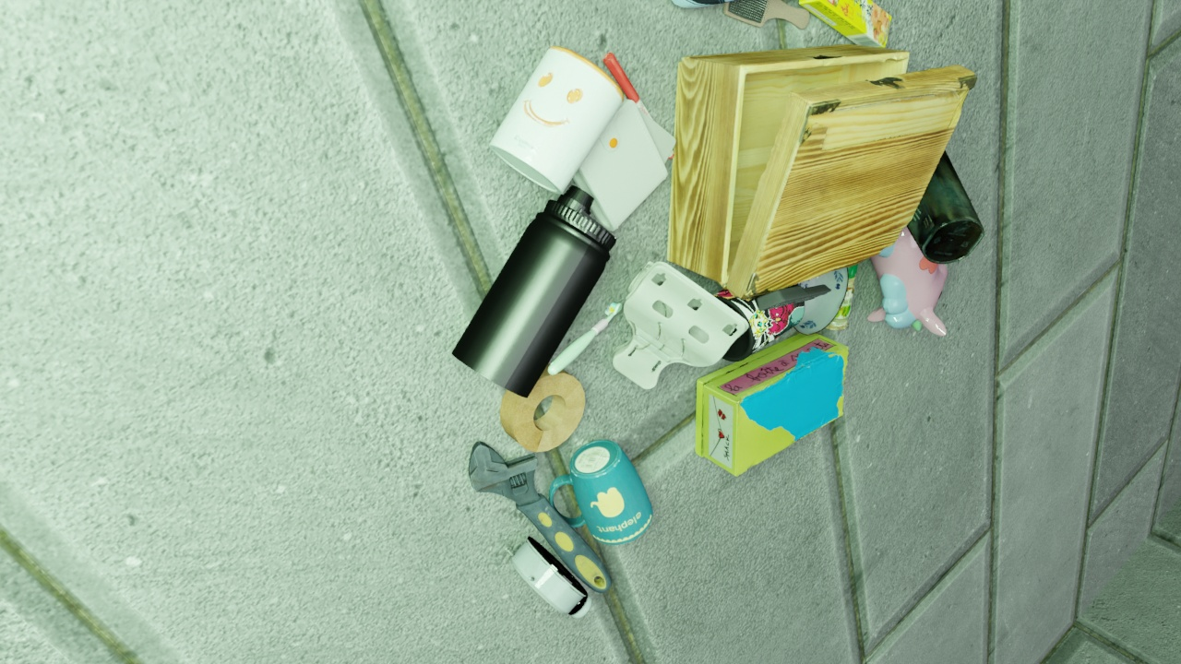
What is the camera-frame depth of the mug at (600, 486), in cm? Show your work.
Edge pixels: (571, 458), (649, 526)
Physical size across the line of sight: about 12.1 cm
Size in the image = sqrt((649 - 571)^2 + (526 - 458)^2) = 103 px
Focal length: about 850 px
Distance = focal length * physical size / size in the image = 850 * 12.1 / 103 = 99.9 cm
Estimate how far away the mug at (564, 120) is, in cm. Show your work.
Edge pixels: (593, 63), (521, 174)
Physical size across the line of sight: about 12.0 cm
Size in the image = sqrt((593 - 521)^2 + (174 - 63)^2) = 132 px
Distance = focal length * physical size / size in the image = 850 * 12.0 / 132 = 77.3 cm
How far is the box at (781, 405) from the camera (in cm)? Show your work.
Edge pixels: (695, 438), (845, 367)
Physical size across the line of sight: about 22.3 cm
Size in the image = sqrt((845 - 695)^2 + (438 - 367)^2) = 166 px
Distance = focal length * physical size / size in the image = 850 * 22.3 / 166 = 114.2 cm
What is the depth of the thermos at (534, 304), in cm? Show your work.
Edge pixels: (591, 198), (485, 378)
Physical size across the line of sight: about 20.3 cm
Size in the image = sqrt((591 - 485)^2 + (378 - 198)^2) = 209 px
Distance = focal length * physical size / size in the image = 850 * 20.3 / 209 = 82.6 cm
